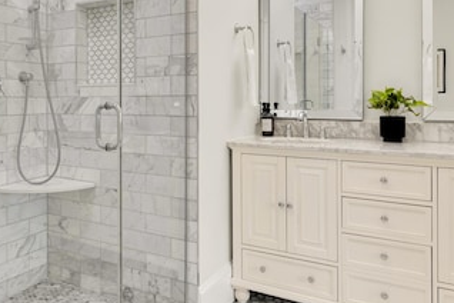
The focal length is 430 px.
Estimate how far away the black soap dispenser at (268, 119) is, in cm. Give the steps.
Edge pixels: (267, 102), (267, 136)
Actual size ≈ 22.2 cm
Size in pixels = 136 - 102 = 34 px
Distance = focal length × actual size / size in pixels = 430 × 22.2 / 34 = 280.8 cm
